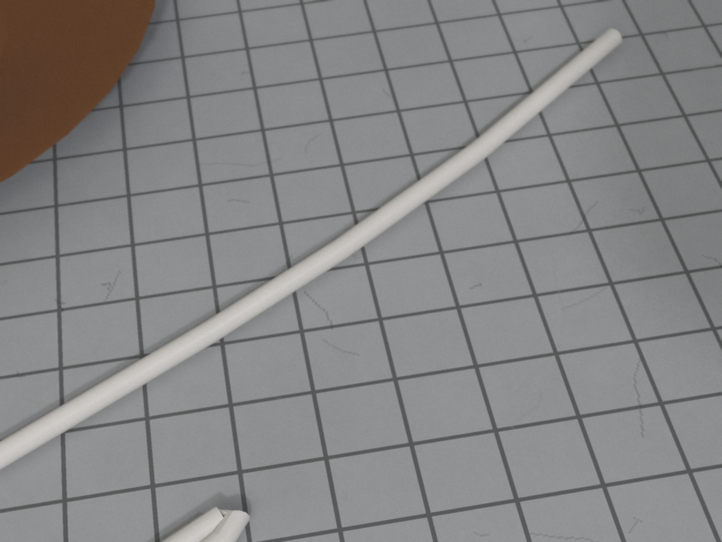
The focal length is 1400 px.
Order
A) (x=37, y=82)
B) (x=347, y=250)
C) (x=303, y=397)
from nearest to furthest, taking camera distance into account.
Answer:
(x=303, y=397), (x=347, y=250), (x=37, y=82)

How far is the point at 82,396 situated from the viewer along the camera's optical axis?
305 millimetres

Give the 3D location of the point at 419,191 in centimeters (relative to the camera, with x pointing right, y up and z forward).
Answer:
(1.4, 2.0, 34.8)

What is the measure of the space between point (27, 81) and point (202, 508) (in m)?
0.144

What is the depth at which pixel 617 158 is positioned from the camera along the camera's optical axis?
0.361 m

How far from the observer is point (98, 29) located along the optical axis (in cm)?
38.4

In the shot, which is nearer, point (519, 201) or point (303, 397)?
point (303, 397)

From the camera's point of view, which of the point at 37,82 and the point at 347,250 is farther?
the point at 37,82

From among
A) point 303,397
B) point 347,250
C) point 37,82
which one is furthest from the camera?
point 37,82

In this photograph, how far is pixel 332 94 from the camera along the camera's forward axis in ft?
1.258

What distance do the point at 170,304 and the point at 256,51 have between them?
0.325 feet

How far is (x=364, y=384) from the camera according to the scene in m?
0.311

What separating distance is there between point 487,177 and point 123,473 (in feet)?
0.401

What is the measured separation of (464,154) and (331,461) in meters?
0.097

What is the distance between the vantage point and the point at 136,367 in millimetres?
310

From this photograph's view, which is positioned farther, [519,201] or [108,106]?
[108,106]

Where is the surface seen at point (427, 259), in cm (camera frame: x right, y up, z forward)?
(1.6, 0.3, 33.8)

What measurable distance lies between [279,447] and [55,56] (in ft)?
0.468

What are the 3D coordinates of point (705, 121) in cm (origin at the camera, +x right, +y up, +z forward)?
(9.1, 3.9, 37.0)

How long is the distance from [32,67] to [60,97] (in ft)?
0.086

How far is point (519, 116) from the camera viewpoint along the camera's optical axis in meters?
0.367

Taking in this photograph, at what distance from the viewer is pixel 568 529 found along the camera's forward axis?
0.927 feet

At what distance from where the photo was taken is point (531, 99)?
37.1 centimetres
